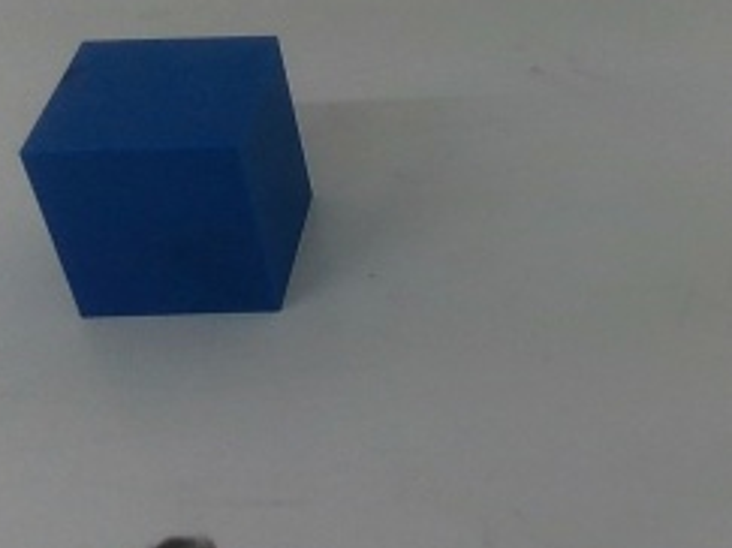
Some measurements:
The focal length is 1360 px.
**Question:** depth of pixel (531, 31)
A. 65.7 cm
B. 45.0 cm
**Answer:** B.

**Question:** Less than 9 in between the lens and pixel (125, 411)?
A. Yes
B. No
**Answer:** B.

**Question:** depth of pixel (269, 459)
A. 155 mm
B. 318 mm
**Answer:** B.

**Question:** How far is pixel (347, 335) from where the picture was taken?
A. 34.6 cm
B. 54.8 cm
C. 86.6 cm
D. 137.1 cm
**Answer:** A.

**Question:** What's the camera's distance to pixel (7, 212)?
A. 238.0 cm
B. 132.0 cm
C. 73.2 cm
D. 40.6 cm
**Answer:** D.

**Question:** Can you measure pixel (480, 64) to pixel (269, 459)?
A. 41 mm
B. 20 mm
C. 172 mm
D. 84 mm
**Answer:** C.

